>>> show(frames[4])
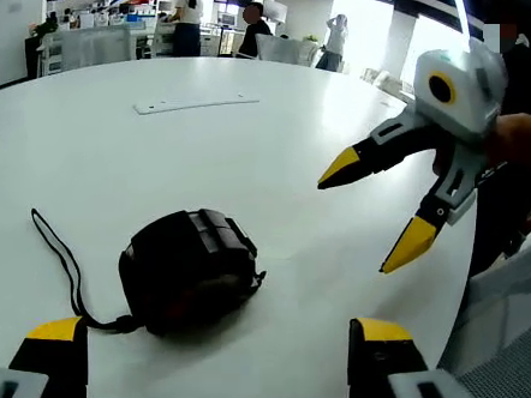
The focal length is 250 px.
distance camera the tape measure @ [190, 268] about 4.9 in
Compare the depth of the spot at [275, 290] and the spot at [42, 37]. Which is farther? the spot at [42, 37]
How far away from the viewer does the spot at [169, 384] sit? about 5.0 in
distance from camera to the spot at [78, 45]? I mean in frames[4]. about 39.0 in
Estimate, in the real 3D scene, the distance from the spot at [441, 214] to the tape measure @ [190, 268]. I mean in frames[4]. about 7.0 in
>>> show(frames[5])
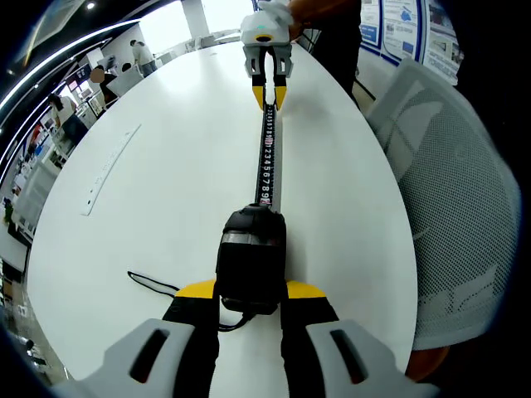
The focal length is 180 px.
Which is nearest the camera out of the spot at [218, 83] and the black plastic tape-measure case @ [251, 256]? the black plastic tape-measure case @ [251, 256]
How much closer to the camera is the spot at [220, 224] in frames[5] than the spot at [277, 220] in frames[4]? 3.0 in
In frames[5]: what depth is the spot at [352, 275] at about 6.1 in
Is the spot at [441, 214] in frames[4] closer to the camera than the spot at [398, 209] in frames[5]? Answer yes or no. yes
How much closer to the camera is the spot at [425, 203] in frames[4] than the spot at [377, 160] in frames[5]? 2.3 in
